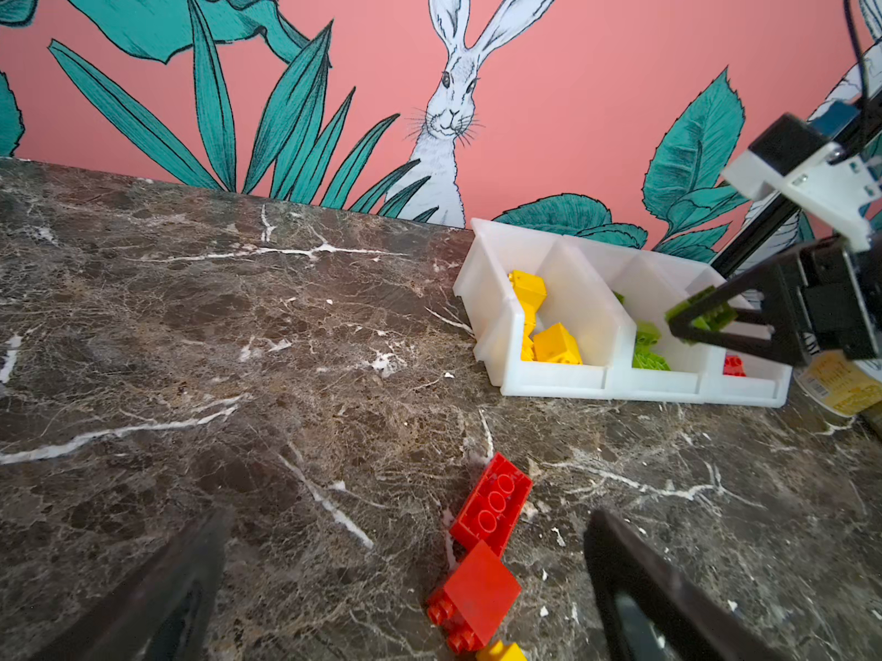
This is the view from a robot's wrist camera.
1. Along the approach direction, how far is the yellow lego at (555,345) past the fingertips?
252 millimetres.
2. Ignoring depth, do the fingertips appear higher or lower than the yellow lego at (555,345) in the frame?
Lower.
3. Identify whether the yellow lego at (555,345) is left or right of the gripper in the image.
Right.
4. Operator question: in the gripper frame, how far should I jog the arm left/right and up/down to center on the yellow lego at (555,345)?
Right 152 millimetres, down 97 millimetres.
